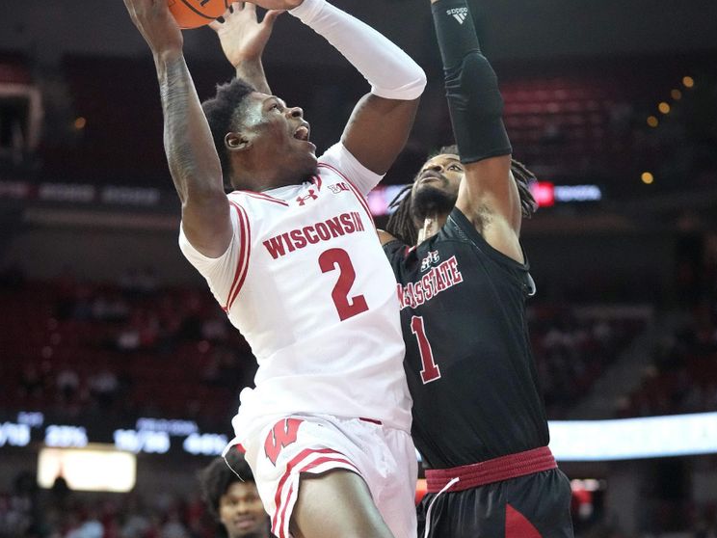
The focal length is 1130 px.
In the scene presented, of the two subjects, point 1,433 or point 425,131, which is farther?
point 425,131

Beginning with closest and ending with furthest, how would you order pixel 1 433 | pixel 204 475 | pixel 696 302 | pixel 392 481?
pixel 392 481 < pixel 204 475 < pixel 1 433 < pixel 696 302

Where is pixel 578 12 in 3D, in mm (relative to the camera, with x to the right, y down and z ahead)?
(4513, -5264, 23039)

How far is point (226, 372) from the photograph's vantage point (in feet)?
63.3

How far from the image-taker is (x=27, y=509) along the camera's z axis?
1682cm

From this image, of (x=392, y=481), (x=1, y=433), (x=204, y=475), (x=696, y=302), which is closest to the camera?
(x=392, y=481)

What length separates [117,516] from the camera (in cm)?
1685

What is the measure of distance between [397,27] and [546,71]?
127 inches

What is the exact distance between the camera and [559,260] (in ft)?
75.1

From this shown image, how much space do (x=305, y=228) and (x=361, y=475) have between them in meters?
0.85

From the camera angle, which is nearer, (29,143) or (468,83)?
(468,83)

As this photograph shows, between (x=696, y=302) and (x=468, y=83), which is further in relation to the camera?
(x=696, y=302)

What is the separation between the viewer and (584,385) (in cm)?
1908

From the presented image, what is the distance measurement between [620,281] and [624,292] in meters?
0.58

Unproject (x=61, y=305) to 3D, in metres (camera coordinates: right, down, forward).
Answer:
(-5.48, 0.67, 20.80)

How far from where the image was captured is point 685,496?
1864cm

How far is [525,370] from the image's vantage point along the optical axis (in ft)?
12.3

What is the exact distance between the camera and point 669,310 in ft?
69.2

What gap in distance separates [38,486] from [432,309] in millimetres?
15114

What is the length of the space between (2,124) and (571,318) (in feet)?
37.9

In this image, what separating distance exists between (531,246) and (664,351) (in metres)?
4.63

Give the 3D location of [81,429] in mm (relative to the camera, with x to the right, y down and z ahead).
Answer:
(-4259, 2467, 17329)

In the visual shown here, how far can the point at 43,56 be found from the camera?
2261 cm
